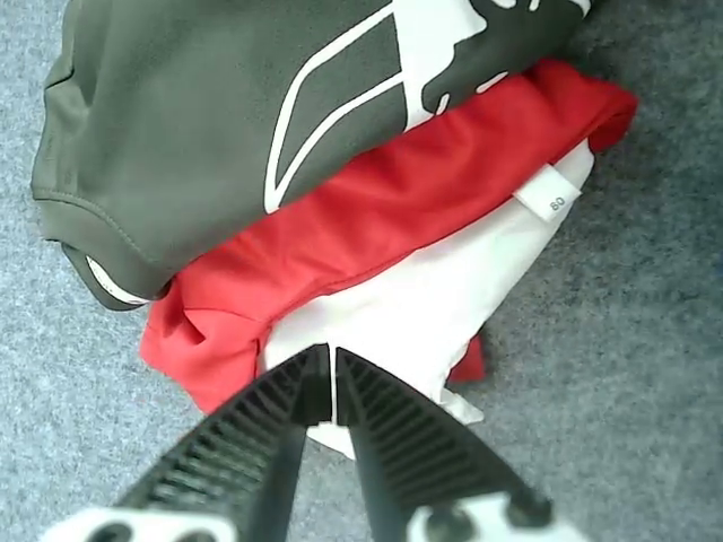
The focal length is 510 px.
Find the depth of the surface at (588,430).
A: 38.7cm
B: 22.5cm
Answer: B
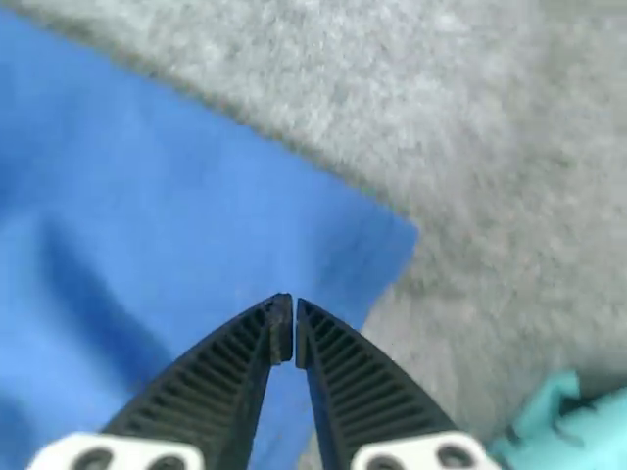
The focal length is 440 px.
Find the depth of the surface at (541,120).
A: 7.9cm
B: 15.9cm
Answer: B
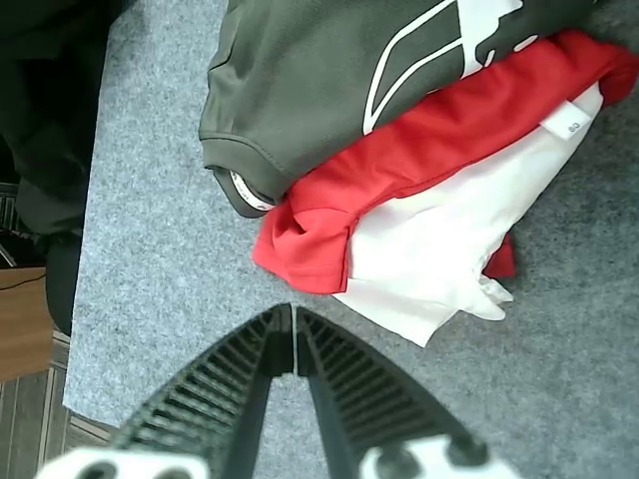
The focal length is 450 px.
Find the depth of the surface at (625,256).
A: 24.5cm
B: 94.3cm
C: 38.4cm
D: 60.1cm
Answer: A
